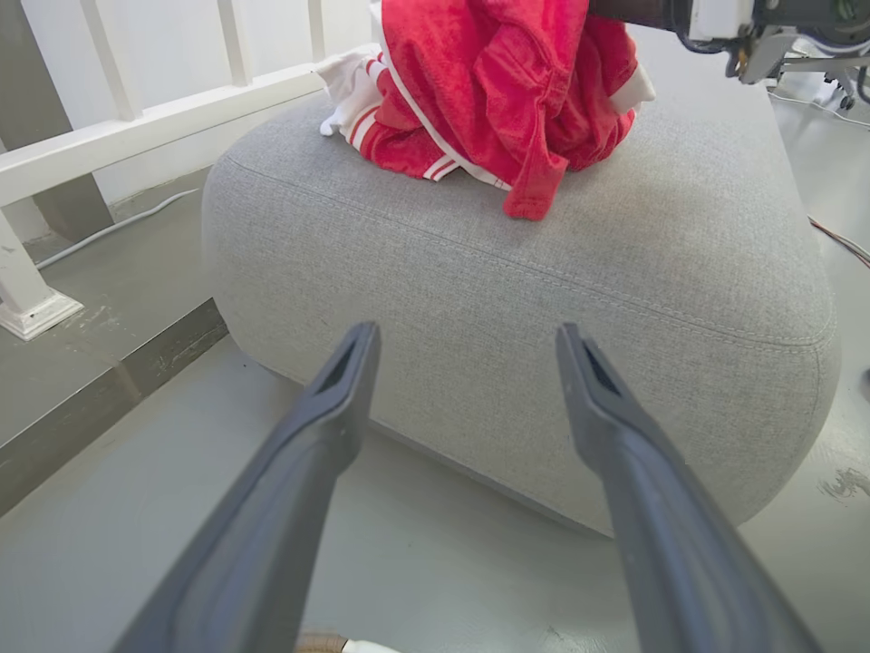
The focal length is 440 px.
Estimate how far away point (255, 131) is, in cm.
39.9
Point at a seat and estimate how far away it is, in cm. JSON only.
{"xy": [553, 273], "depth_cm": 29.7}
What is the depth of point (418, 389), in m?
0.370
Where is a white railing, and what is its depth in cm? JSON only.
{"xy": [145, 117], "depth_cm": 57.6}
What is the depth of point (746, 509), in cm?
31.9
